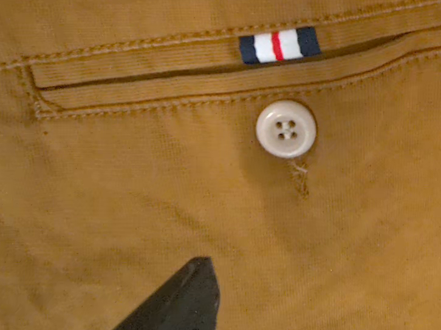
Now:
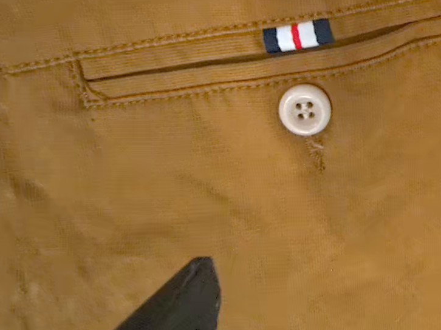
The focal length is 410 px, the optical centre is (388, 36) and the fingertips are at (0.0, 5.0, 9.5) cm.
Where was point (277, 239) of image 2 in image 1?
[255, 268]
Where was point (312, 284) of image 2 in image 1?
[294, 316]
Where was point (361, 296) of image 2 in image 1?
[348, 327]
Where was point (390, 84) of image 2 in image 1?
[383, 101]
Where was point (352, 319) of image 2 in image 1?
out of view
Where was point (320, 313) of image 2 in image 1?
out of view
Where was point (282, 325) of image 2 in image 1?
out of view
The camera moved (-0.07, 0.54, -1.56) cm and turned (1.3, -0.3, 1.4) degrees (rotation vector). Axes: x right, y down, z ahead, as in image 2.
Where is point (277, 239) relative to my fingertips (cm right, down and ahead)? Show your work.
Match in image 1: (255, 268)
Lens distortion: small
Without the rotation = (255, 268) rotated by (-1.3, 0.3, -1.4) degrees = (261, 283)
Shift in y = 283 - 239 = 44 px
Pixels from centre = 283 - 36 = 247 px
Depth = (focal length · move down - pixels from centre · move ahead) / shift = (410 · 0.54 - 247 · (-1.56)) / 44 = (221.4 - (-385.32)) / 44 = 606.72 / 44 = 13.8 cm
Right of the camera ≈ -3.7 cm
Down from the camera ≈ 6.4 cm
Offset = (right, down, depth) - fingertips = (-3.7, 6.4, 13.8) - (0.0, 5.0, 9.5) = (-3.7, 1.4, 4.3) cm
If I closed now, would that point be between the fingertips? no
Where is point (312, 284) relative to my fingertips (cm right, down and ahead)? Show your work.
Match in image 1: (294, 316)
Lens distortion: small
Without the rotation = (294, 316) rotated by (-1.3, 0.3, -1.4) degrees = (302, 332)
Shift in y = 332 - 284 = 48 px
Pixels from centre = 332 - 36 = 296 px
Depth = (focal length · move down - pixels from centre · move ahead) / shift = (410 · 0.54 - 296 · (-1.56)) / 48 = (221.4 - (-461.76)) / 48 = 683.16 / 48 = 14.2 cm
Right of the camera ≈ -2.7 cm
Down from the camera ≈ 8.1 cm
Offset = (right, down, depth) - fingertips = (-2.7, 8.1, 14.2) - (0.0, 5.0, 9.5) = (-2.7, 3.1, 4.7) cm
If I closed now, would that point be between the fingertips? no
